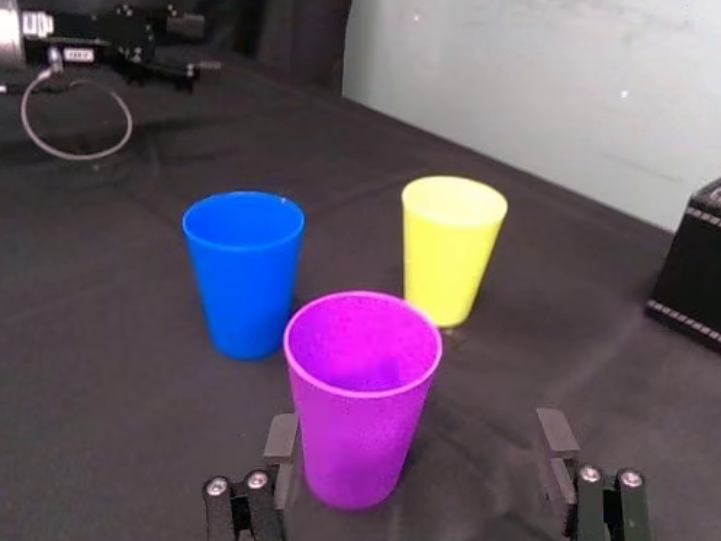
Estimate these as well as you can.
What distance separates the spot at <277, 511> from the camera? Tell me briefly.
0.149 meters or so.
Distance of the spot at <473, 280> from the lens? Answer in a sentence.
Its depth is about 0.353 meters.
what depth is the spot at <122, 379> at
Answer in a sentence.
Its depth is about 0.317 meters.
Is the spot at <340, 182> more in the foreground than the spot at <718, 353>? Answer yes or no.
No.
